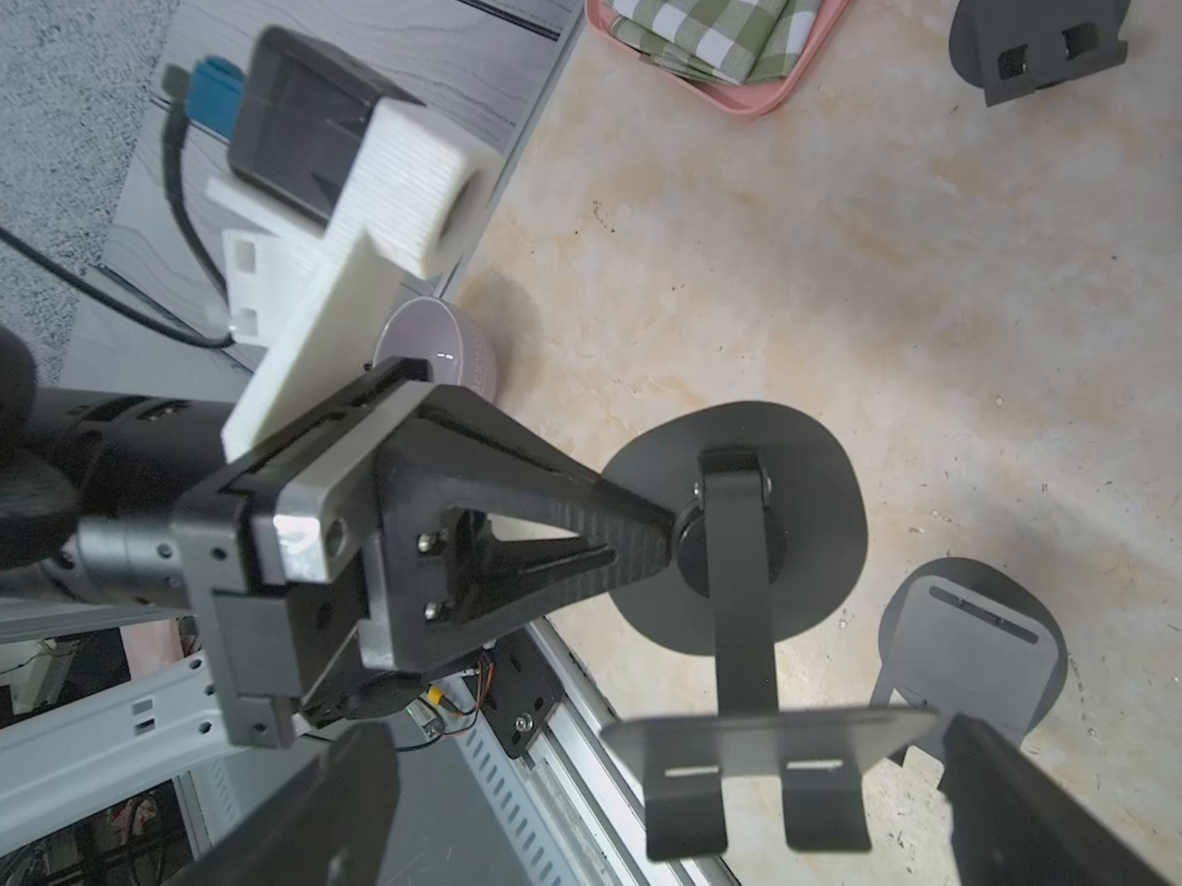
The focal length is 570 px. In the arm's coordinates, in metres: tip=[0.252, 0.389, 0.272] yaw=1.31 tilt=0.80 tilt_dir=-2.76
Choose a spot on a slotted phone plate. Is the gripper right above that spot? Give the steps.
Slotted phone plate: at (768, 742)
Going straight down, the gripper lands at: (727, 700)
Offset right in the image ≈ 0.004 m
Offset up in the image ≈ -0.009 m
Image right, in the arm's axes = (cos(yaw), sin(yaw)) = (cos(1.31), sin(1.31)) = (0.258, 0.966)
Image up, in the arm's axes = (-sin(yaw), cos(yaw)) = (-0.966, 0.258)
Move = offset right × image right + offset up × image up = 0.004 × (0.258, 0.966) + (-0.009) × (-0.966, 0.258) = (0.010, 0.002) m
Goal = tip + move = (0.252, 0.389) + (0.010, 0.002) = (0.262, 0.391) m
Length of the move = √(0.010² + 0.002²) = 0.010 m
Lined up (within 0.02 m)? 0.010 < 0.02, so yes
